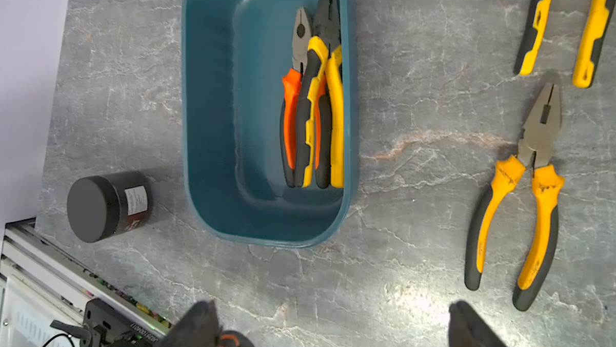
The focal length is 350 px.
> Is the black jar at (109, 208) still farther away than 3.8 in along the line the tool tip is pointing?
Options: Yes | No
Yes
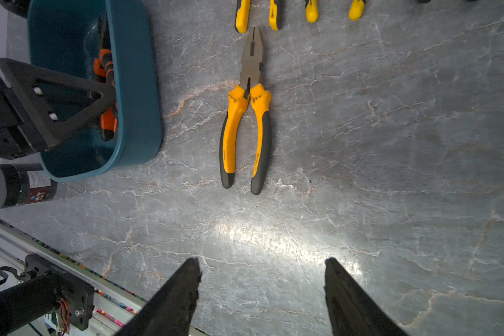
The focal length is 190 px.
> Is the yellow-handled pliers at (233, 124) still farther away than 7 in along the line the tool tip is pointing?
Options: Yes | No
No
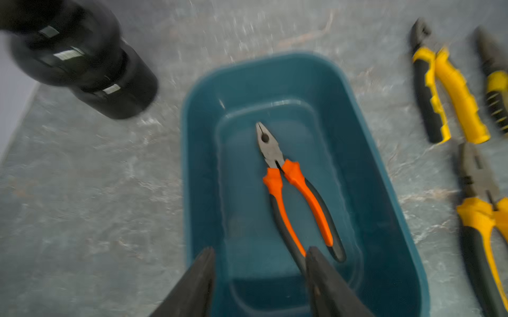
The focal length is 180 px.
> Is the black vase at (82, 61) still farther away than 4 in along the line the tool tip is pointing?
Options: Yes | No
Yes
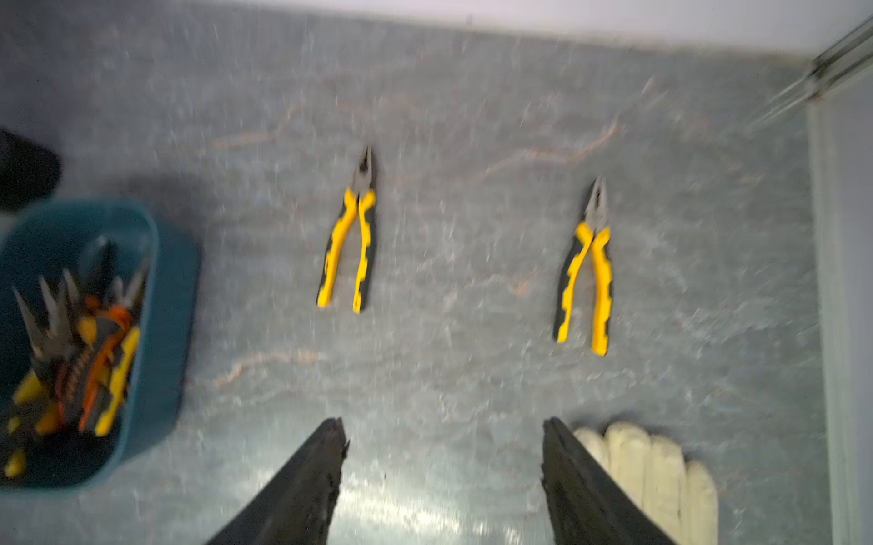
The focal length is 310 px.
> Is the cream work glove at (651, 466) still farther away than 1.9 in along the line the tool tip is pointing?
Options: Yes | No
Yes
